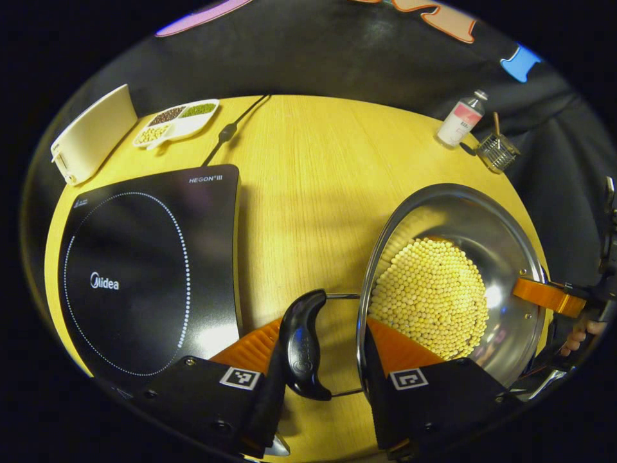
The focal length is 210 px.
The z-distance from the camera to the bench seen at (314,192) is 23.1 cm.
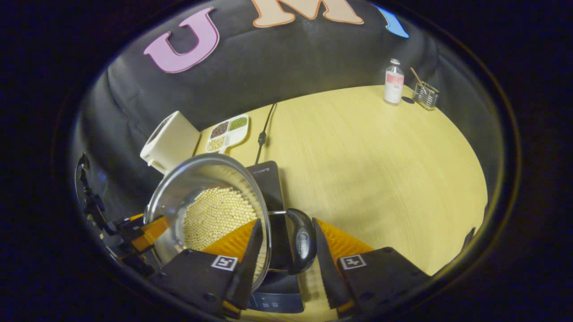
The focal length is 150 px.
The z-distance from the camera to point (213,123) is 48.2 cm.
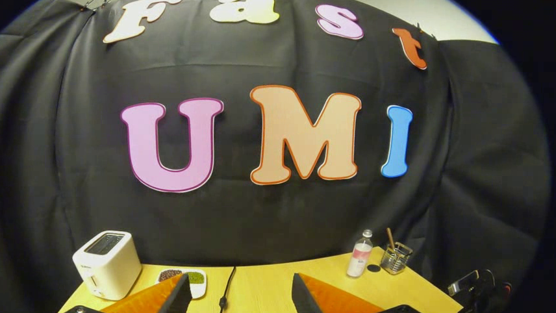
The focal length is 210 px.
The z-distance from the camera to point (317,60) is 58.5 cm.
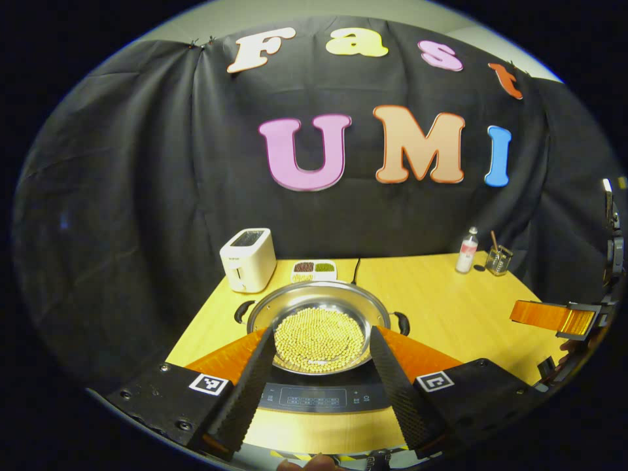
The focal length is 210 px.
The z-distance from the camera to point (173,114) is 50.9 cm.
